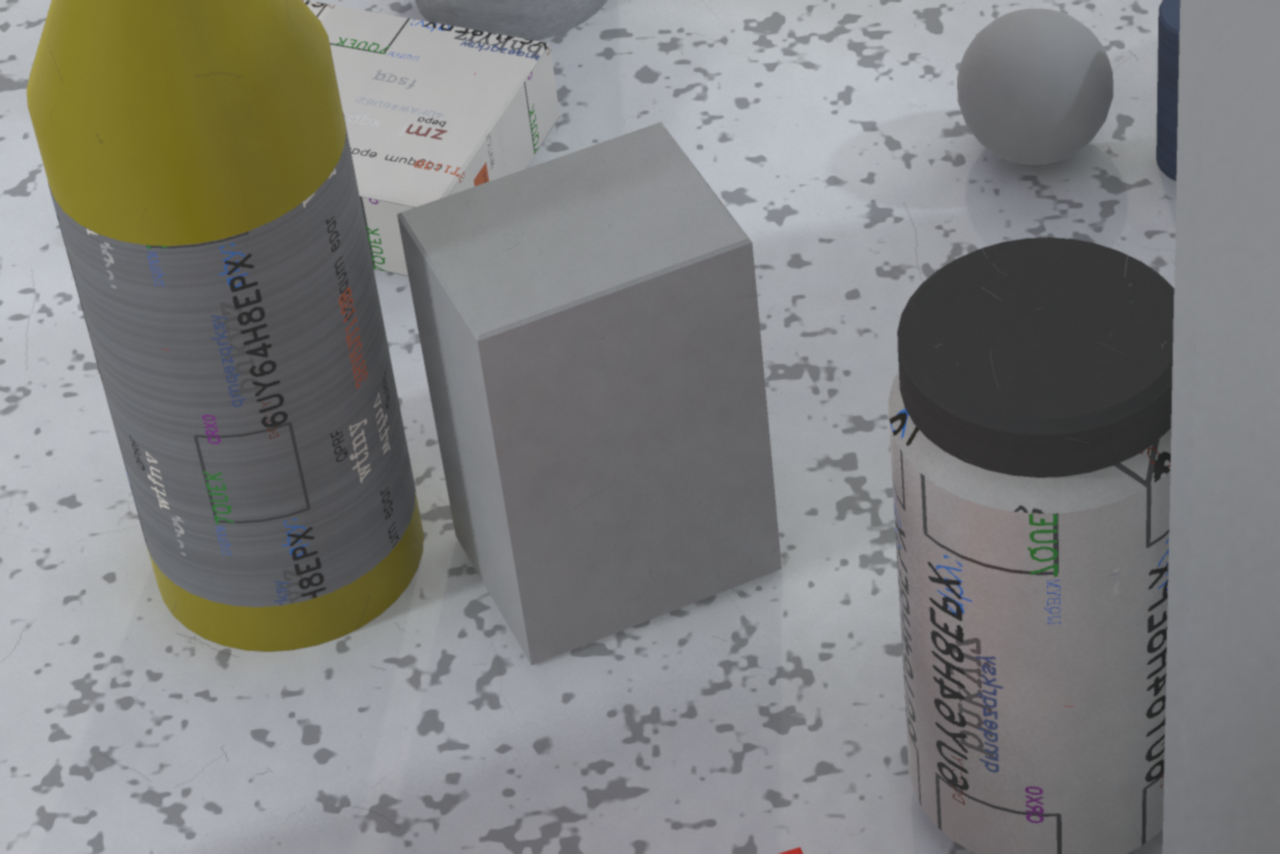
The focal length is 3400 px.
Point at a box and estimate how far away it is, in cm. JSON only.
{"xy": [596, 388], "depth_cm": 72.0}
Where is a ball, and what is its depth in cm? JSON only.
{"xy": [1035, 86], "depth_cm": 84.9}
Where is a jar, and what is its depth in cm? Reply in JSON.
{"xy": [1035, 545], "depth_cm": 63.7}
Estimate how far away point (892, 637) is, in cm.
76.2
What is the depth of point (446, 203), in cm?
73.0
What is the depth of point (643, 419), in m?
0.731
